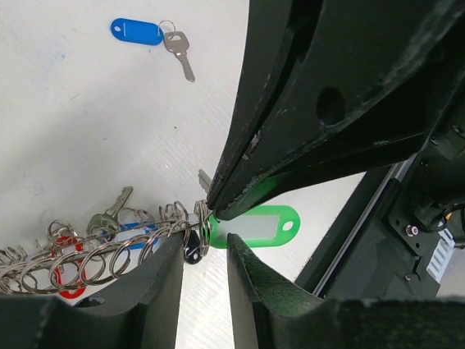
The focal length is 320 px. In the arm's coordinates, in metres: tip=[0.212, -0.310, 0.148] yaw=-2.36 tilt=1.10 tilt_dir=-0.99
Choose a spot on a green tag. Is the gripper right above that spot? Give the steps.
Green tag: at (266, 226)
Spot straight below the gripper: (202, 239)
Error right in the picture ≈ 0.031 m
Error up in the picture ≈ 0.007 m
Picture right, in the arm's axes = (cos(yaw), sin(yaw)) = (cos(-2.36), sin(-2.36)) = (-0.710, -0.704)
Picture up, in the arm's axes = (-sin(yaw), cos(yaw)) = (0.704, -0.710)
Move = error right · picture right + error up · picture up = 0.031 · (-0.710, -0.704) + 0.007 · (0.704, -0.710) = (-0.017, -0.027) m
Target = tip + move = (0.212, -0.310) + (-0.017, -0.027) = (0.195, -0.337) m
Length of the move = √((-0.017)² + (-0.027)²) = 0.032 m
Lined up (within 0.02 m)? 0.032 ≥ 0.02, so no
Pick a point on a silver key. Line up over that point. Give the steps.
Silver key: at (175, 40)
Spot straight below the gripper: (202, 239)
Error right in the picture ≈ 0.019 m (measured parallel to the ground, though from here the point appears left of the landing spot)
Error up in the picture ≈ 0.201 m
Picture right, in the arm's axes = (cos(yaw), sin(yaw)) = (cos(-2.36), sin(-2.36)) = (-0.710, -0.704)
Picture up, in the arm's axes = (-sin(yaw), cos(yaw)) = (0.704, -0.710)
Move = error right · picture right + error up · picture up = 0.019 · (-0.710, -0.704) + 0.201 · (0.704, -0.710) = (0.128, -0.156) m
Target = tip + move = (0.212, -0.310) + (0.128, -0.156) = (0.340, -0.466) m
Length of the move = √(0.128² + (-0.156)²) = 0.202 m
Lined up to begin with (within 0.02 m)? 0.202 ≥ 0.02, so no
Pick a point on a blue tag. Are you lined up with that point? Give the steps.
Blue tag: at (129, 30)
Spot straight below the gripper: (202, 239)
Error right in the picture ≈ -0.026 m
Error up in the picture ≈ 0.199 m
Picture right, in the arm's axes = (cos(yaw), sin(yaw)) = (cos(-2.36), sin(-2.36)) = (-0.710, -0.704)
Picture up, in the arm's axes = (-sin(yaw), cos(yaw)) = (0.704, -0.710)
Move = error right · picture right + error up · picture up = -0.026 · (-0.710, -0.704) + 0.199 · (0.704, -0.710) = (0.159, -0.123) m
Target = tip + move = (0.212, -0.310) + (0.159, -0.123) = (0.371, -0.433) m
Length of the move = √(0.159² + (-0.123)²) = 0.201 m
Lined up (within 0.02 m)? 0.201 ≥ 0.02, so no
